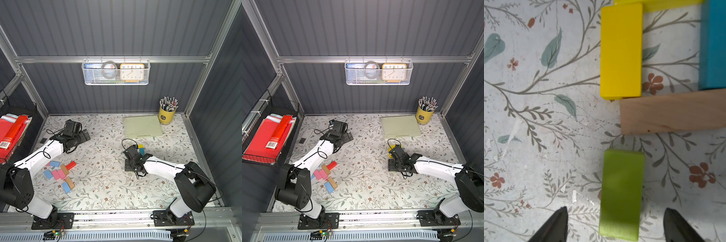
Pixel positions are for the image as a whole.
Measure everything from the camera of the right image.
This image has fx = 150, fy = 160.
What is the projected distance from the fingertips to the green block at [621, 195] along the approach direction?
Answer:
about 0.016 metres
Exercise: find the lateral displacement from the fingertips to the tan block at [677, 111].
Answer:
right 0.040 metres
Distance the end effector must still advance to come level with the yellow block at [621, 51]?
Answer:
about 0.057 metres
